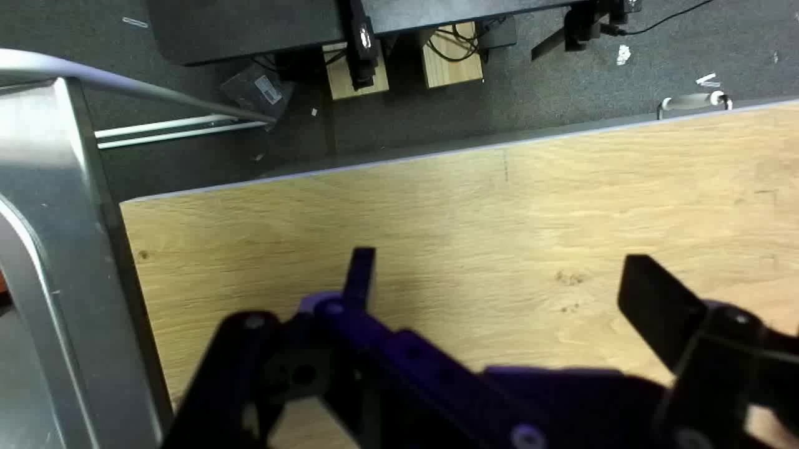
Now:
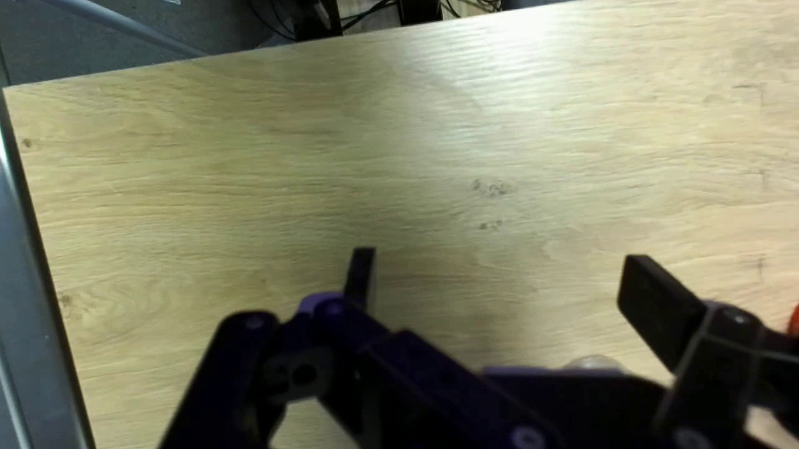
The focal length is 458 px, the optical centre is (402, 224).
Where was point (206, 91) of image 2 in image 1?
[324, 202]
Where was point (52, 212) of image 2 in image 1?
[167, 319]
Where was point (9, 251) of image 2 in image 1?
[118, 357]
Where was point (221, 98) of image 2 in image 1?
[338, 208]
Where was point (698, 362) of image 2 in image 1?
on the gripper
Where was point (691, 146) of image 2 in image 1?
[724, 238]
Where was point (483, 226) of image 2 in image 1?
[564, 309]
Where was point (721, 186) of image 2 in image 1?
[745, 268]
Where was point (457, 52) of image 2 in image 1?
[545, 166]
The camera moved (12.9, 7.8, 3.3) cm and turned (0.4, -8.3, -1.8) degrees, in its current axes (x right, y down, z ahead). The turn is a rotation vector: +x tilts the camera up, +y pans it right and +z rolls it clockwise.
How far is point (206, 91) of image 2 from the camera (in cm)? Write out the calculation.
Same point in image 1: (324, 202)
Lens distortion: small
With the camera's turn undone = (324, 202) rotated by (-0.4, 8.3, 1.8) degrees = (392, 204)
Parallax in x = 392 - 206 = 186 px
Pixels from centre = 392 - 402 = -10 px
Depth = (focal length × move right - pixels from centre × move ahead) / parallax = (458 × 12.9 - (-10) × 3.3) / 186 = (5908.2 - (-33)) / 186 = 5941.2 / 186 = 31.9 cm
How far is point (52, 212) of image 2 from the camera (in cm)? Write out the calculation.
Same point in image 1: (167, 319)
Lens distortion: small
With the camera's turn undone = (167, 319) rotated by (-0.4, 8.3, 1.8) degrees = (243, 311)
Parallax in x = 243 - 52 = 191 px
Pixels from centre = 243 - 402 = -159 px
Depth = (focal length × move right - pixels from centre × move ahead) / parallax = (458 × 12.9 - (-159) × 3.3) / 191 = (5908.2 - (-524.7)) / 191 = 6432.9 / 191 = 33.7 cm
